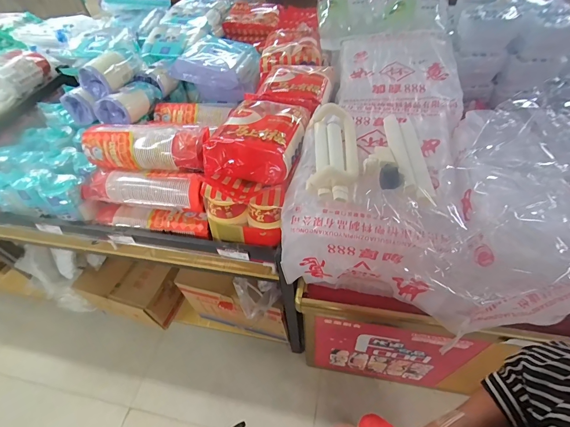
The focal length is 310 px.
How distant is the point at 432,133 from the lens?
76.6cm

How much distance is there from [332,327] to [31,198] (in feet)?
3.514

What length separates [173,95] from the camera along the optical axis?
1.346 metres

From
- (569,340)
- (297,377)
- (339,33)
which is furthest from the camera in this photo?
(297,377)

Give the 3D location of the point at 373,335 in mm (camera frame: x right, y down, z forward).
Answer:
(292, 404, 1013)

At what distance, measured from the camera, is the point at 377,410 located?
1.347 m

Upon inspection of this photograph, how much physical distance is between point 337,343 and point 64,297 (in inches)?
51.82

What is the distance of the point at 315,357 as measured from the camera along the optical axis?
1.299 metres

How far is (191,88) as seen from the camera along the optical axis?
146.3 centimetres

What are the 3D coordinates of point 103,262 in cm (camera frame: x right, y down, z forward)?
(-83.0, 22.2, 140.2)

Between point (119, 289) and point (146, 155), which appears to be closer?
point (146, 155)

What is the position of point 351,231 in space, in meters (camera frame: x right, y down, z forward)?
(0.137, 0.037, 0.630)

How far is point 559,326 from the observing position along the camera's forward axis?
0.774 m

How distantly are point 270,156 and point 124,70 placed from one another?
0.790m

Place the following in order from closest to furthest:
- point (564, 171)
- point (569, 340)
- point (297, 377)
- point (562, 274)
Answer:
point (562, 274) < point (564, 171) < point (569, 340) < point (297, 377)

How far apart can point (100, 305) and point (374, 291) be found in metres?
1.231

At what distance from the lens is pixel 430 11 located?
1.155 m

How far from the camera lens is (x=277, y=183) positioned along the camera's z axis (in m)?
0.825

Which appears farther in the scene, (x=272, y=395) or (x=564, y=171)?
(x=272, y=395)

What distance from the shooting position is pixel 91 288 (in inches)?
52.43

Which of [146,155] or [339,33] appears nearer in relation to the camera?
[146,155]

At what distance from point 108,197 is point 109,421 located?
1.100 metres

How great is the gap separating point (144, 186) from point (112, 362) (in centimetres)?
105.6
